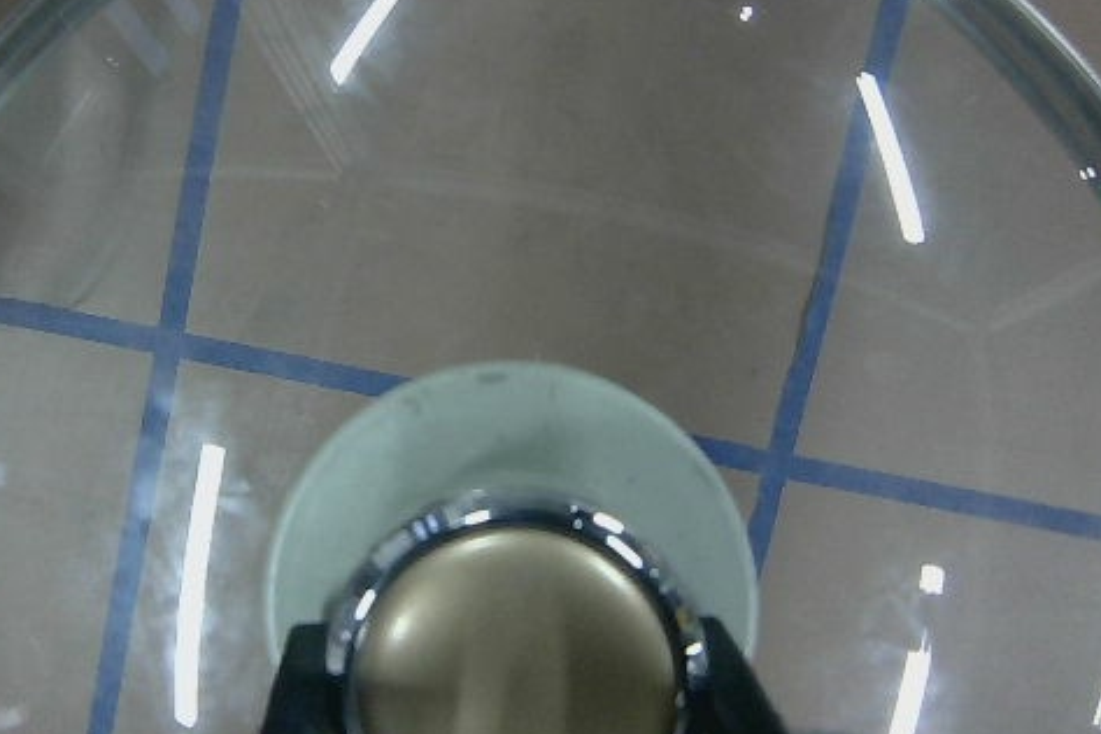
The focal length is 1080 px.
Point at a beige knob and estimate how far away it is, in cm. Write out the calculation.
Position in the image: (513, 672)
Edges: (352, 683), (676, 683)
Span in the image = 676 - 352 = 324 px
True span ~ 4.1 cm
Distance = focal length * true span / span in the image = 1080 * 4.1 / 324 = 13.7 cm
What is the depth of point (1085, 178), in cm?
20.2
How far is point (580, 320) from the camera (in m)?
0.407
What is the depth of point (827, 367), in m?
0.410
